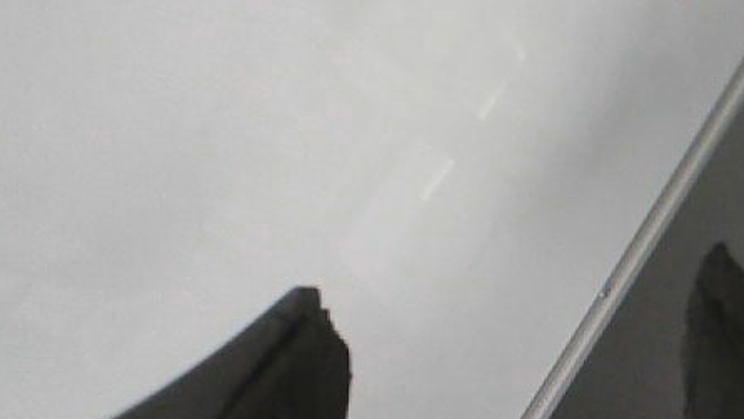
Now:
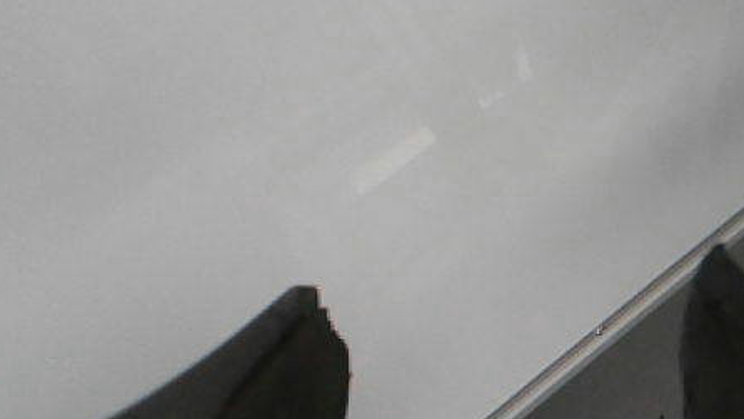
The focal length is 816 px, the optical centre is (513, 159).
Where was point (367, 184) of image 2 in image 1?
[321, 262]
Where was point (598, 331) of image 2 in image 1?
[601, 295]
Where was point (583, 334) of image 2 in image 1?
[589, 303]
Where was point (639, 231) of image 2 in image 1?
[600, 196]
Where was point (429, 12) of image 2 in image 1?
[306, 104]
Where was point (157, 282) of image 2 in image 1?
hidden
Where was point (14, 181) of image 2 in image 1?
[20, 382]
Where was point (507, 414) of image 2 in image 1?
[548, 397]
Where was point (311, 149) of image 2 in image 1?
[256, 256]
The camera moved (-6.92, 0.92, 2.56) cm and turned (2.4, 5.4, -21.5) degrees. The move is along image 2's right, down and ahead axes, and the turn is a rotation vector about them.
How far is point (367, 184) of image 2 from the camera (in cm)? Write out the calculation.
Match in image 1: (321, 262)
Lens distortion: small
With the camera's turn undone = (321, 262) rotated by (-2.4, -5.4, 21.5) degrees = (206, 205)
Parallax in x = 206 - 367 = -161 px
Pixels from centre = 206 - 513 = -307 px
Depth = (focal length · move right - pixels from centre · move ahead) / parallax = (816 · (-6.92) - (-307) · 2.56) / (-161) = (-5646.72 - (-785.92)) / (-161) = -4860.8 / (-161) = 30.2 cm
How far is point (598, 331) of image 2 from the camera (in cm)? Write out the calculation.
Match in image 1: (601, 295)
Lens distortion: small
With the camera's turn undone = (601, 295) rotated by (-2.4, -5.4, 21.5) degrees = (463, 338)
Parallax in x = 463 - 598 = -135 px
Pixels from centre = 463 - 513 = -50 px
Depth = (focal length · move right - pixels from centre · move ahead) / parallax = (816 · (-6.92) - (-50) · 2.56) / (-135) = (-5646.72 - (-128)) / (-135) = -5518.72 / (-135) = 40.9 cm
